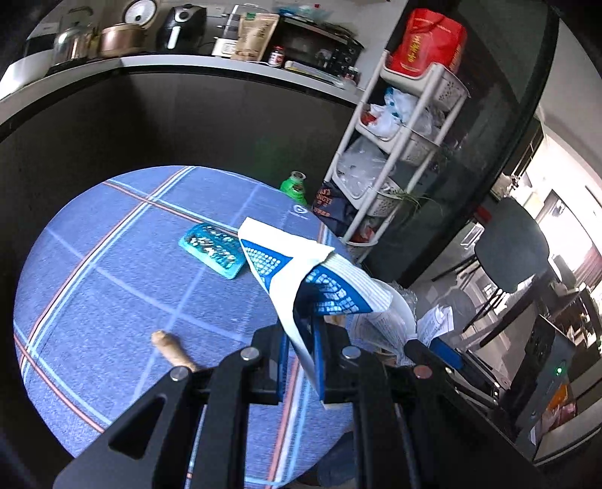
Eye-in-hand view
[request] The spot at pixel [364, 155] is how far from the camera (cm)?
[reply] The spot at pixel [364, 155] sits about 99cm away.
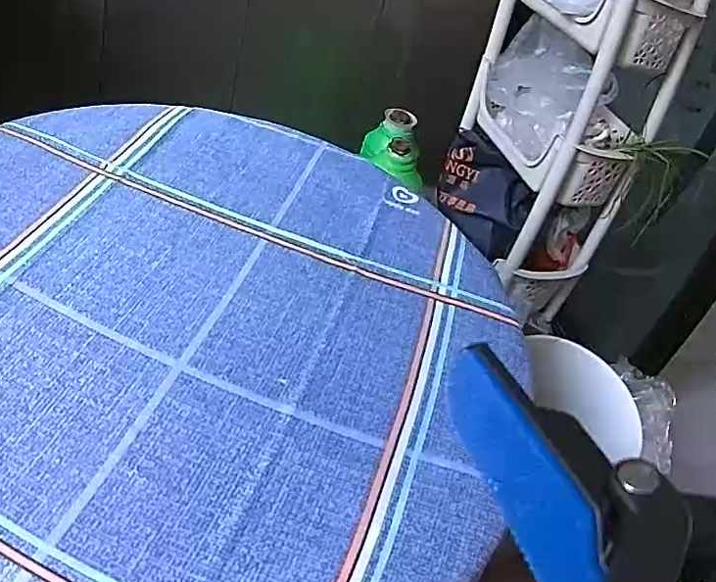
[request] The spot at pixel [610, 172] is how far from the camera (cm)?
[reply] The spot at pixel [610, 172] sits about 105cm away.
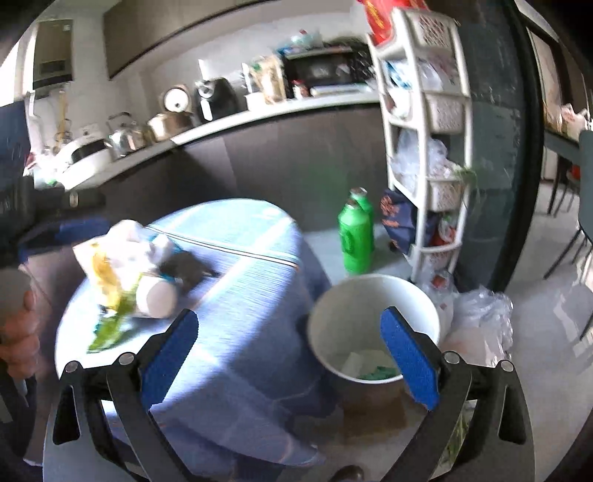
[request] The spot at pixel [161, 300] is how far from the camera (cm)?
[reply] The spot at pixel [161, 300] sits about 25cm away.
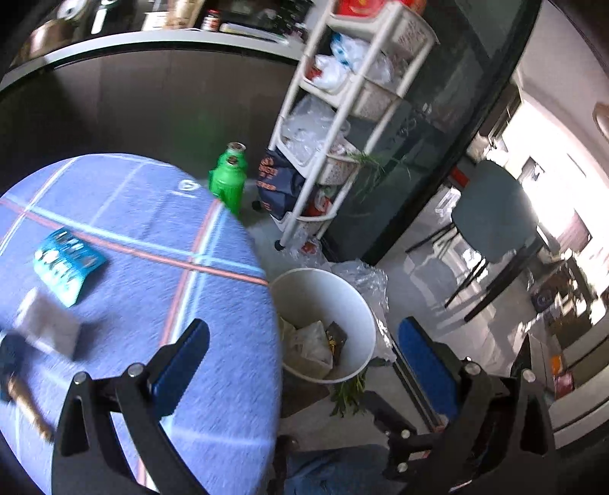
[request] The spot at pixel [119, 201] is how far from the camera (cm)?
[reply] The spot at pixel [119, 201] sits about 22cm away.
